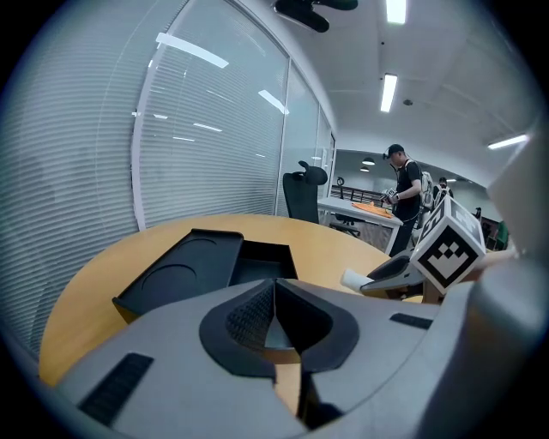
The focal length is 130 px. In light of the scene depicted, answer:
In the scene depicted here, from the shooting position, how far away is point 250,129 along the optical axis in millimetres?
796

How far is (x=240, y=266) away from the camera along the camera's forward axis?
295 millimetres

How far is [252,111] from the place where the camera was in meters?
0.757

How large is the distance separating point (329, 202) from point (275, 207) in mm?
735

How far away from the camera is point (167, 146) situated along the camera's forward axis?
42.8 cm

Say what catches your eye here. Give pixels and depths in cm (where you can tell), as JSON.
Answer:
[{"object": "person", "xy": [402, 184]}, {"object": "box", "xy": [257, 261], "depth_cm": 32.6}]

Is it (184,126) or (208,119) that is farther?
(208,119)

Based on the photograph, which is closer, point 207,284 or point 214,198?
point 207,284

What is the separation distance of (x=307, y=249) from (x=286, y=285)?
34.8 centimetres

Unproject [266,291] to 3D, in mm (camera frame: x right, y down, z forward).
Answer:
(-6, 56, 92)

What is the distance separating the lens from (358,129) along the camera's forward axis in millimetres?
3098

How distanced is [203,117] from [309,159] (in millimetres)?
1658

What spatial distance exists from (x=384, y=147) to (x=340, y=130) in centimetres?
146.1

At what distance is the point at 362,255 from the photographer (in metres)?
0.399

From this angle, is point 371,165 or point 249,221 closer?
point 249,221

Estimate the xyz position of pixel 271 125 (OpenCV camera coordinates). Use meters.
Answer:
(-0.025, -0.788, 0.962)

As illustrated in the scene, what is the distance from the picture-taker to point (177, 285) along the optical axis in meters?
0.141

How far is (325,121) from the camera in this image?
2271 millimetres
